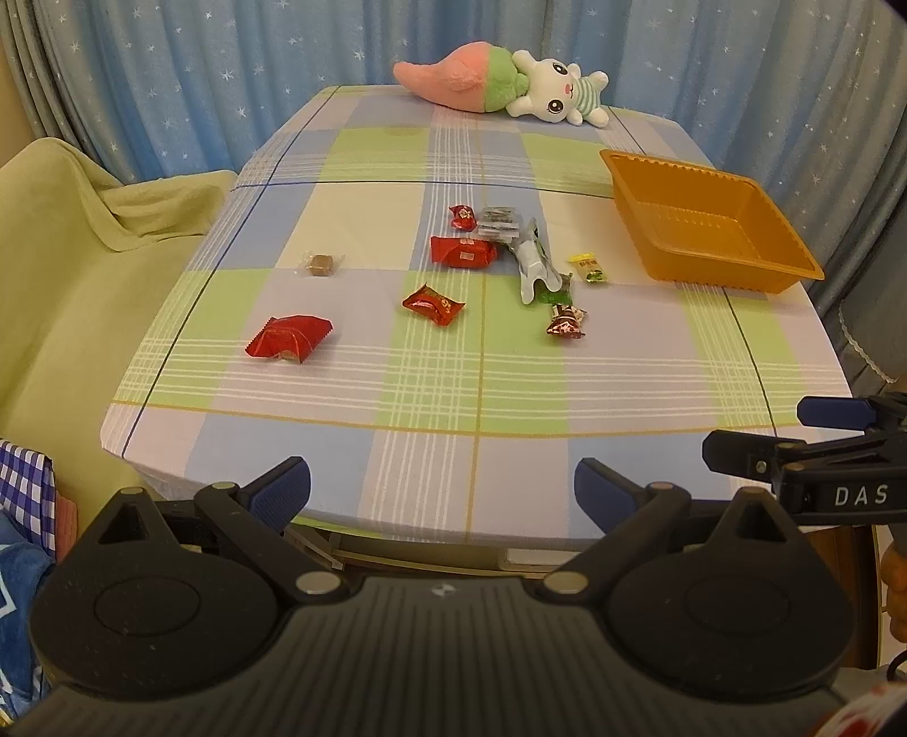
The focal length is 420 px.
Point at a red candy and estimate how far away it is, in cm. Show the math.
Location: (434, 305)
Edges: (410, 294), (456, 317)
Apparent size = sqrt((456 - 410)**2 + (317 - 294)**2) = 51 px
Physical size ~ 4.7 cm
Depth = focal length * physical size / apparent size = 420 * 4.7 / 51 = 38.7 cm
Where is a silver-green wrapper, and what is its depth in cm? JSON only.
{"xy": [533, 264], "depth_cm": 39.8}
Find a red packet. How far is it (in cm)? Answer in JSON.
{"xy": [289, 339], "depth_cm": 33.5}
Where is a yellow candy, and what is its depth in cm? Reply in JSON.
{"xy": [588, 268], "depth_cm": 41.6}
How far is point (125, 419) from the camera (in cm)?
31.3
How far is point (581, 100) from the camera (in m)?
0.635
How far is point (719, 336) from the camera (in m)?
0.382
